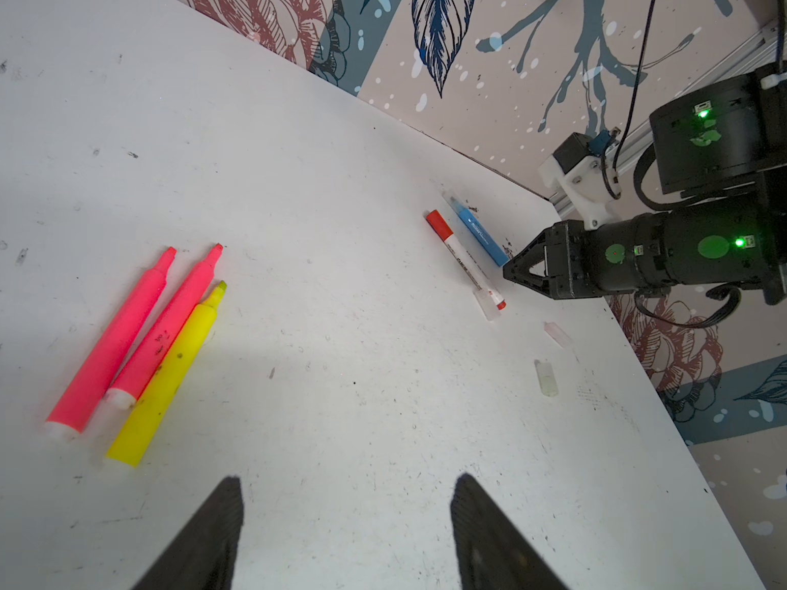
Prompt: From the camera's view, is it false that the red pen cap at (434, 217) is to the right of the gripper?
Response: No.

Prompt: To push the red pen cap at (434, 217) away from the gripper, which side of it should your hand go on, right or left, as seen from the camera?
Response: Left.

